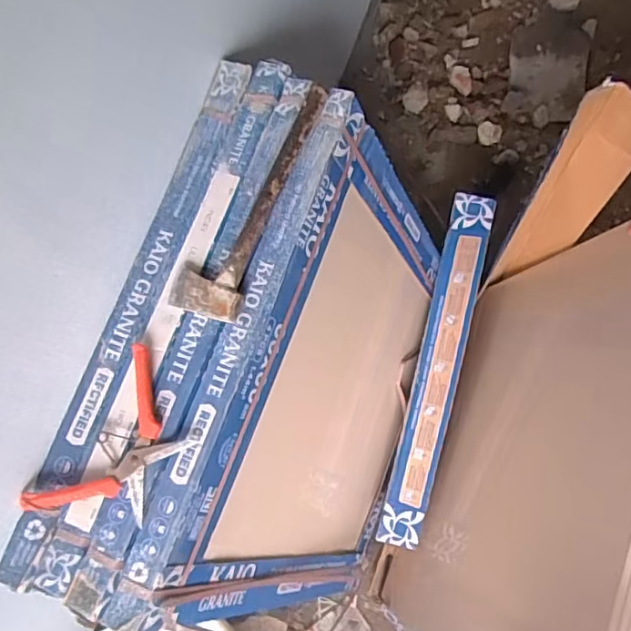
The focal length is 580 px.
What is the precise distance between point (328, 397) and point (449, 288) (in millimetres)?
289

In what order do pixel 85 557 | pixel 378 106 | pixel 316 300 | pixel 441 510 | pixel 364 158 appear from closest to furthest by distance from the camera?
pixel 85 557 → pixel 364 158 → pixel 441 510 → pixel 316 300 → pixel 378 106

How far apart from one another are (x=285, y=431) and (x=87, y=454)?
46.8cm

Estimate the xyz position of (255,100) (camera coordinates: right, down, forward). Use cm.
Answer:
(-6.7, -24.0, 65.4)

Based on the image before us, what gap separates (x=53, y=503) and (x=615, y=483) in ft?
2.595

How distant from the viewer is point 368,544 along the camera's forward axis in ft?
3.371

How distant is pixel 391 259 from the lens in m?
1.027

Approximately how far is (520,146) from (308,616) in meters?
1.024

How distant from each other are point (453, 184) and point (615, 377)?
0.528 meters

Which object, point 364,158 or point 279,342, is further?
point 364,158

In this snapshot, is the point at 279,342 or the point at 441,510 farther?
the point at 441,510

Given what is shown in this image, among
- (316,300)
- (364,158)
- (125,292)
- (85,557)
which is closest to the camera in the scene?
(85,557)

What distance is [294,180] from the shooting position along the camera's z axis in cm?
63.5

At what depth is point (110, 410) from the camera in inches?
22.99

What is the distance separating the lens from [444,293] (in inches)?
38.41

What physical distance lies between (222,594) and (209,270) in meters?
0.370

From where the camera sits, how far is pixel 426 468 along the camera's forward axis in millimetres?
925

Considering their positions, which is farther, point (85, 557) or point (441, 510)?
point (441, 510)

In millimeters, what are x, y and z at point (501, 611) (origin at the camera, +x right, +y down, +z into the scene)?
(290, 462, 883)

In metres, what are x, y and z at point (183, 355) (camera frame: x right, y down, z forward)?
(-0.137, 0.042, 0.600)

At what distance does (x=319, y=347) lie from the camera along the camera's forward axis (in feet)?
3.410

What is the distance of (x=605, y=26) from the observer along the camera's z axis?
1302 mm

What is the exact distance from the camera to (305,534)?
3.166 feet
